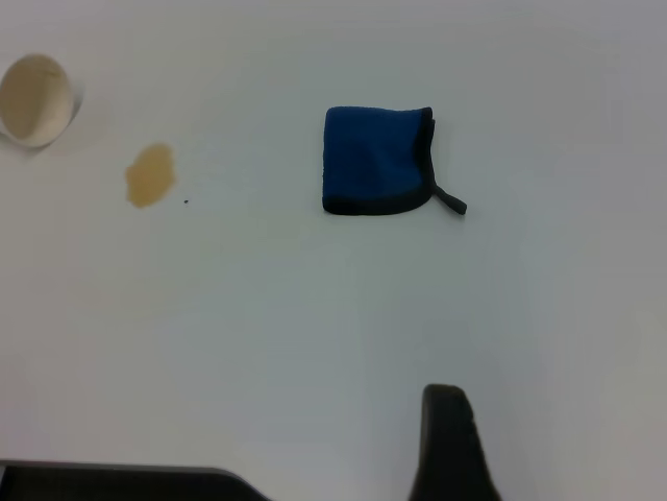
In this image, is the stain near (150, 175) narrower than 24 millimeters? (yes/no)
no
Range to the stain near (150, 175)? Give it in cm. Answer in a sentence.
The depth of the stain near (150, 175) is 62 centimeters.
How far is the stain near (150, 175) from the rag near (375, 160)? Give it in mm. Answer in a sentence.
The estimated distance from the rag near (375, 160) to the stain near (150, 175) is 218 millimeters.
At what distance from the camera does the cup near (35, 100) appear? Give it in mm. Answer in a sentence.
From the lens, the cup near (35, 100) is about 641 millimeters away.
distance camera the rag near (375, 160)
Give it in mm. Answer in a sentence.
The distance from the camera to the rag near (375, 160) is 600 millimeters.
